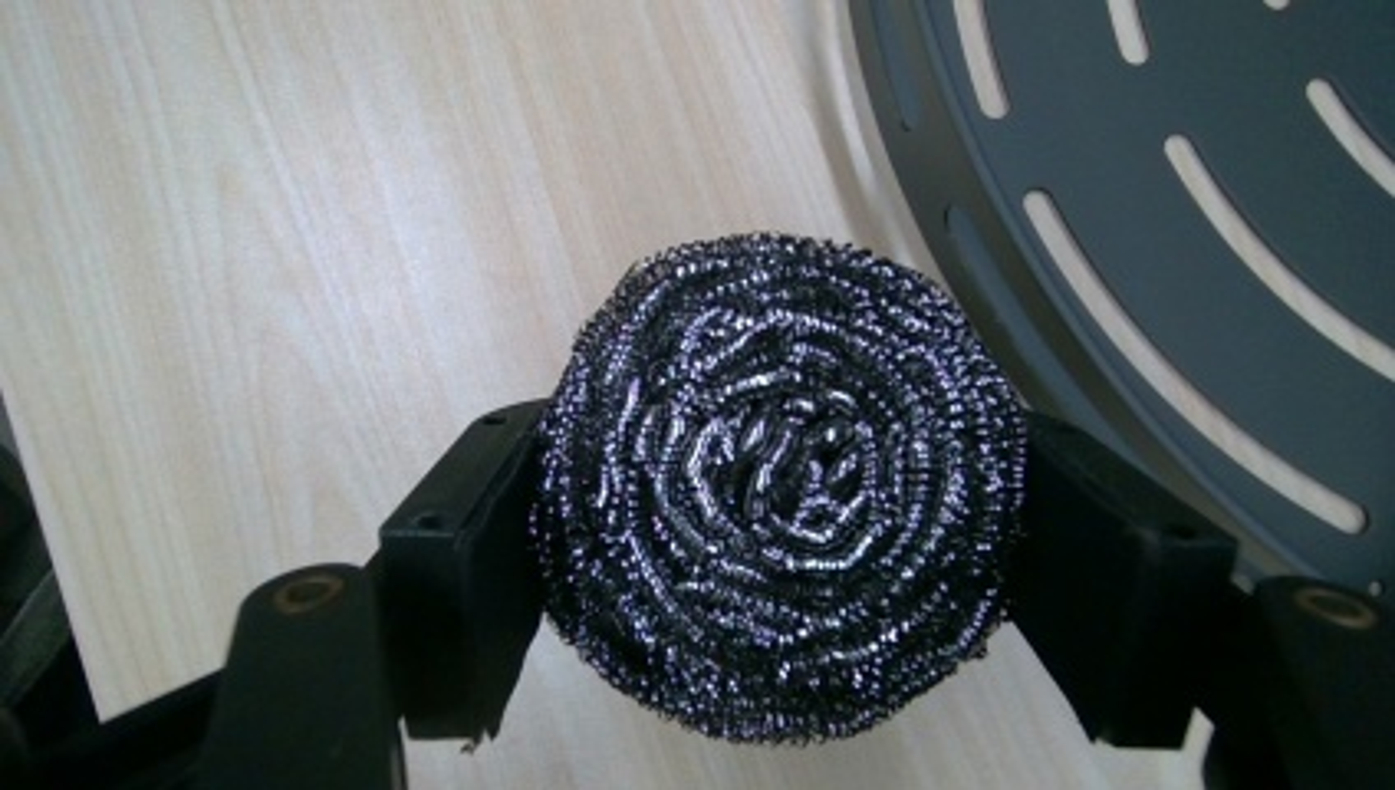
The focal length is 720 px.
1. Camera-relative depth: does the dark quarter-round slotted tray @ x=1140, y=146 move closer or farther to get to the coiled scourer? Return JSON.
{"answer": "closer"}
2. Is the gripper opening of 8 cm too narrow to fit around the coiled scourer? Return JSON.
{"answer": false}
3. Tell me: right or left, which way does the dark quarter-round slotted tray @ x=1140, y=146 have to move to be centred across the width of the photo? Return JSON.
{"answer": "left"}
